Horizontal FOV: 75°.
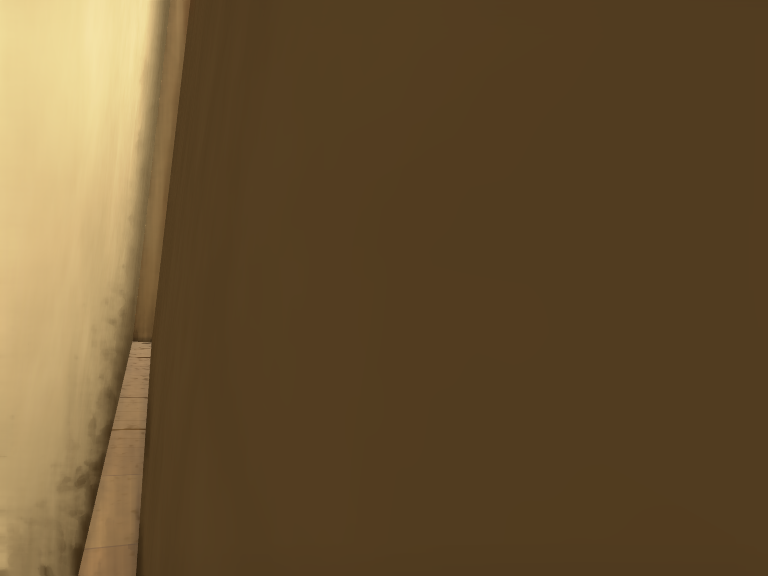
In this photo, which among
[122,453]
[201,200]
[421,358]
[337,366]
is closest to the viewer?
[421,358]

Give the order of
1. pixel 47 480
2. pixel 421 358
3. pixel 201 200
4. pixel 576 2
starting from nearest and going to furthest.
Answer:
pixel 576 2, pixel 421 358, pixel 201 200, pixel 47 480

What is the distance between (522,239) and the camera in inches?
2.55

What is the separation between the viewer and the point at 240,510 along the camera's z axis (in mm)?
209

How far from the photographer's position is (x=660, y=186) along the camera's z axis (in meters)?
0.048

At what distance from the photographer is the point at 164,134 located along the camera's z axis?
4.231 metres

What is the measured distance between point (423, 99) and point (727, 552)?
8.1 centimetres

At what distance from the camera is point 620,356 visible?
0.163 feet

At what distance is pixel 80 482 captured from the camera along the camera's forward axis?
1.198 m

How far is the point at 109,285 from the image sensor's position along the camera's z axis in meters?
1.386

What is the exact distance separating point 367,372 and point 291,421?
0.059 metres

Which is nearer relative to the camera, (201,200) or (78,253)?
(201,200)

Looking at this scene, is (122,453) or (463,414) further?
(122,453)

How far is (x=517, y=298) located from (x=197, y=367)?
41.8cm

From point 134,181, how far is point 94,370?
1.035m

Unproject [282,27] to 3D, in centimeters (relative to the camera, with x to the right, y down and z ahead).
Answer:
(-4.7, -12.2, 23.5)

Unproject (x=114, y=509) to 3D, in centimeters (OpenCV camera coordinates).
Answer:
(-95.7, 78.7, 178.1)

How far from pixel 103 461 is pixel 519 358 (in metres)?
2.400

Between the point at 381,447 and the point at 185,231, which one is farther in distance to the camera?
the point at 185,231

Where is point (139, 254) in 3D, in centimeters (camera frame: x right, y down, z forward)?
(-175.7, -24.1, 360.4)

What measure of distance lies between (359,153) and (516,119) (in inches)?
2.38

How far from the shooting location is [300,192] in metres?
0.172

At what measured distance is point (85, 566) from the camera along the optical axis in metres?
1.471
